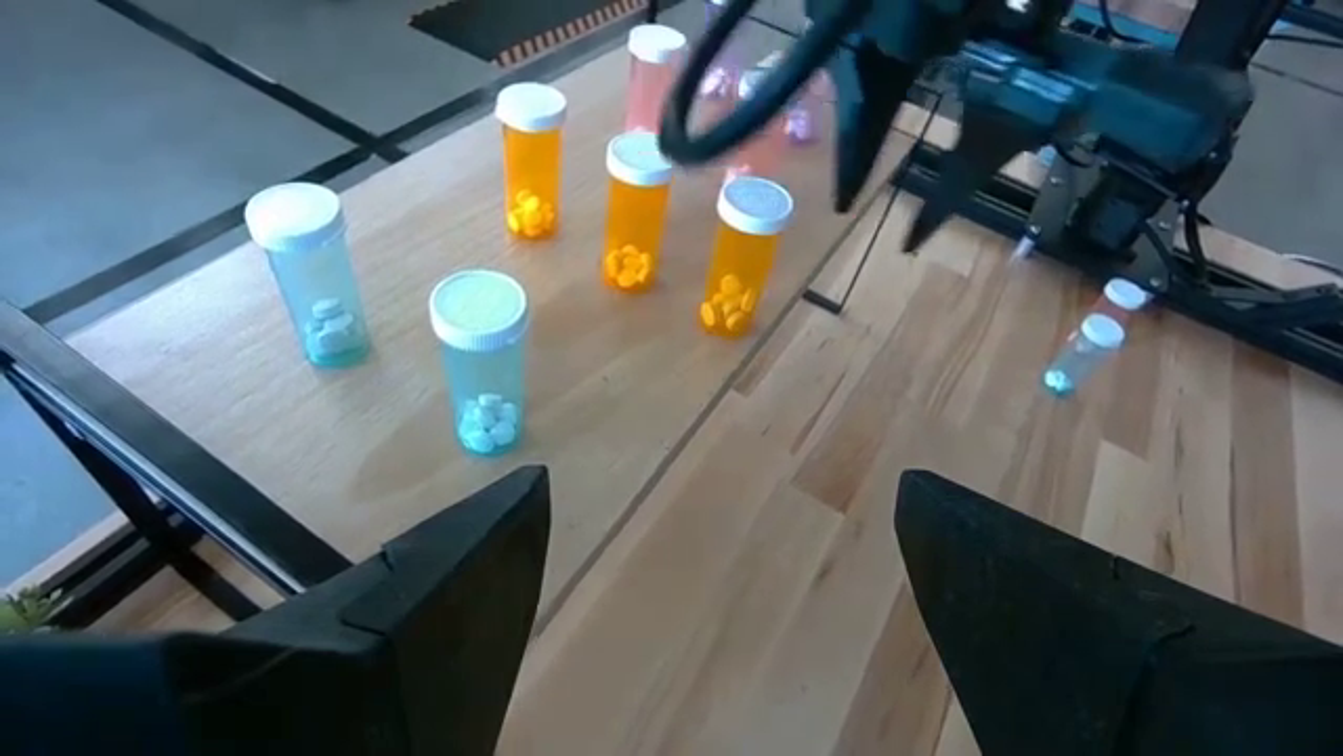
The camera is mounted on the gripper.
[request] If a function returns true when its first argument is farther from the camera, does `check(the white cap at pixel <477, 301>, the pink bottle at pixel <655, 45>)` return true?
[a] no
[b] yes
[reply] [a] no
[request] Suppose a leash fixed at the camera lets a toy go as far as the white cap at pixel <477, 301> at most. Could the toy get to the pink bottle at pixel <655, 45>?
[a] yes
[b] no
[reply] [b] no
